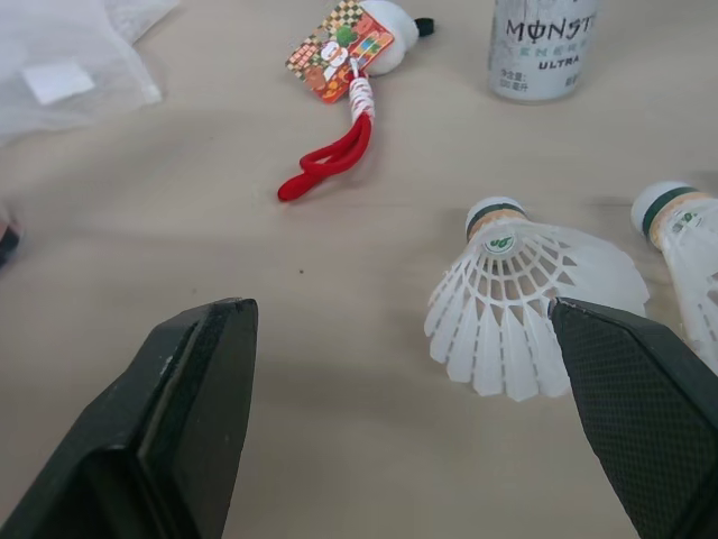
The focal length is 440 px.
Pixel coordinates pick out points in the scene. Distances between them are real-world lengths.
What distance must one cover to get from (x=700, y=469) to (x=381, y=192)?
0.19m

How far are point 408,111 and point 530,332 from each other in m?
0.18

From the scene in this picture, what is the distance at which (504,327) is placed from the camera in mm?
163

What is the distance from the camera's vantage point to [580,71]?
0.27m

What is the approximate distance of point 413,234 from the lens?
20.4 cm

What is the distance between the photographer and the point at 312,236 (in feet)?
0.69

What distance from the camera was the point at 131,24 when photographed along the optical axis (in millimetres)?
469

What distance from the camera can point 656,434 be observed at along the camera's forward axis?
6.5 centimetres

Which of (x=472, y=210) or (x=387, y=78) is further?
(x=387, y=78)

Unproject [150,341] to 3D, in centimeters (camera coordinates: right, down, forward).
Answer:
(-3.4, 1.2, 7.0)

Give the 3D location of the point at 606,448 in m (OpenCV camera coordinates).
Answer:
(0.045, 0.032, 0.078)

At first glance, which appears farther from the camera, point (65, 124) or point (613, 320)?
point (65, 124)

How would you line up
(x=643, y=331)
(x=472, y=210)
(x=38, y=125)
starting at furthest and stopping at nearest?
1. (x=38, y=125)
2. (x=472, y=210)
3. (x=643, y=331)

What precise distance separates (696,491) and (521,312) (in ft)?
0.36

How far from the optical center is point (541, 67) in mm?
252

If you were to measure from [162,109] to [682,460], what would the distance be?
37.3 centimetres

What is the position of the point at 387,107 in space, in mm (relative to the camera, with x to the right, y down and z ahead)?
(18, -109, 293)

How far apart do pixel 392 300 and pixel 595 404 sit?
101 mm

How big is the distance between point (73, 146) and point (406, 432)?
0.31 metres

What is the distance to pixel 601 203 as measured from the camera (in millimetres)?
203

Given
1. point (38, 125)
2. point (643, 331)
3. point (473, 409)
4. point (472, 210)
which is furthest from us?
point (38, 125)

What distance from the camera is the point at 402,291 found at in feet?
0.59

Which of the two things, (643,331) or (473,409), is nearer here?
(643,331)
